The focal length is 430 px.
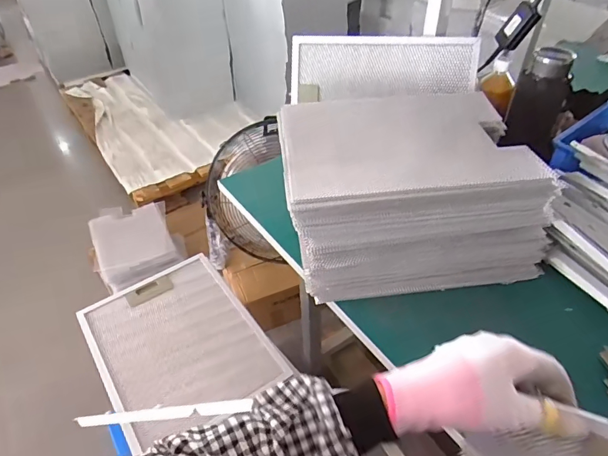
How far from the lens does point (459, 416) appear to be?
31.0 cm

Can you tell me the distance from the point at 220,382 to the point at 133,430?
145mm

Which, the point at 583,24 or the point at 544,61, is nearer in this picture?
the point at 544,61

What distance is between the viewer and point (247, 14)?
1965mm

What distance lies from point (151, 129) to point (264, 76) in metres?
0.597

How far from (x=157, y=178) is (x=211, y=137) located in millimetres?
602

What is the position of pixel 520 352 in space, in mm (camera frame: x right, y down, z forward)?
(171, 98, 336)

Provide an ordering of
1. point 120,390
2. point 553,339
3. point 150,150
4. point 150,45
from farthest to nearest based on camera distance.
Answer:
point 150,45 → point 150,150 → point 120,390 → point 553,339

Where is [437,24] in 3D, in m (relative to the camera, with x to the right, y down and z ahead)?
(0.241, -0.365, 0.782)

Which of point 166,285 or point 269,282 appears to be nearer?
point 166,285

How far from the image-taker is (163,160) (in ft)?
6.300

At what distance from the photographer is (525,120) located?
0.770 m

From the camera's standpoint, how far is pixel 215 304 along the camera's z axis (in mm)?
819

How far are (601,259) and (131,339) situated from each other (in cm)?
74.3

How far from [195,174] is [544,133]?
145.1 cm

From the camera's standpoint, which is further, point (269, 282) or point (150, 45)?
point (150, 45)

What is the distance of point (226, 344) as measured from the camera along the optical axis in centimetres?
75.6

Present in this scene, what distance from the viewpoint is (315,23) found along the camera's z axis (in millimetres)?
1839

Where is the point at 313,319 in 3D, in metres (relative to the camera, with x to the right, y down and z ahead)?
(0.025, 0.244, 1.139)

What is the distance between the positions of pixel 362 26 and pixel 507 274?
1725mm

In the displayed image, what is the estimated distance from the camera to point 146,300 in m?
0.829

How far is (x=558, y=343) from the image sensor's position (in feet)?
1.882

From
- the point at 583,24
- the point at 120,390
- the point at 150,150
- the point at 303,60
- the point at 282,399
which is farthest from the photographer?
the point at 150,150
